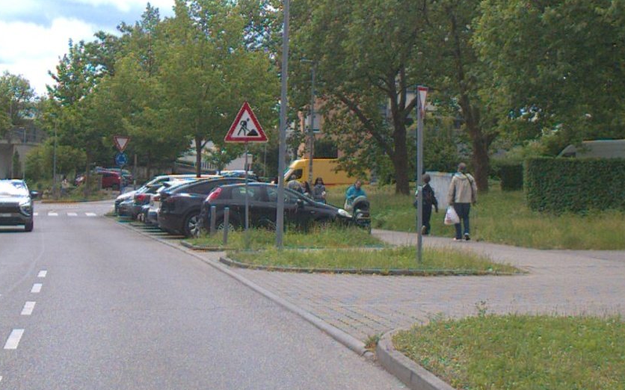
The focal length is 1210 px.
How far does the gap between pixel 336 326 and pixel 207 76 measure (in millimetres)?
32143

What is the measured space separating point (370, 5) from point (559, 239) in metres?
24.3

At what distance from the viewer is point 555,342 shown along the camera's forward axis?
9.89m

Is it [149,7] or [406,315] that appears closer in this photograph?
[406,315]

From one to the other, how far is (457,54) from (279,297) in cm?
4004

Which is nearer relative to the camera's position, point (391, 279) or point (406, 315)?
point (406, 315)

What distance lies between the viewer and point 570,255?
24014mm

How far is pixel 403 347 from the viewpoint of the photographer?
1001 cm

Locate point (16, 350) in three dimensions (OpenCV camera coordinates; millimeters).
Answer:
(-2586, 1297, 10382)

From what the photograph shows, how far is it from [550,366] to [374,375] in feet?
4.40

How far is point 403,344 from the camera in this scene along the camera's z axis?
1013 cm

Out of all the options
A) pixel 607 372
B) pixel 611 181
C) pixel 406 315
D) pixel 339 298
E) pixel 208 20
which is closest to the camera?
pixel 607 372

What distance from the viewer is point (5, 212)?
38.3 metres

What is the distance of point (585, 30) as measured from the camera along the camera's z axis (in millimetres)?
34137

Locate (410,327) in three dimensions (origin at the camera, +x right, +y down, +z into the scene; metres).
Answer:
(0.89, 1.16, 11.33)

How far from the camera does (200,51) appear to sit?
142 feet

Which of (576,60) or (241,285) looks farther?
(576,60)

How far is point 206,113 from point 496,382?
34.7m

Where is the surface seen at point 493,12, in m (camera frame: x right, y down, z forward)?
(5.17, -5.01, 35.25)

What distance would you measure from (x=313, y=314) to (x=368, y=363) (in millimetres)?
3277

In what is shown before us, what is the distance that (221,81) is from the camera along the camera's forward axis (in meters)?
42.8

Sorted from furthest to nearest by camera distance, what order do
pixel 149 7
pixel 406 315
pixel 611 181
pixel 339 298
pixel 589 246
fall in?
pixel 149 7 > pixel 611 181 > pixel 589 246 > pixel 339 298 > pixel 406 315

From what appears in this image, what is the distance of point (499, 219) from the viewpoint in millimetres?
33993
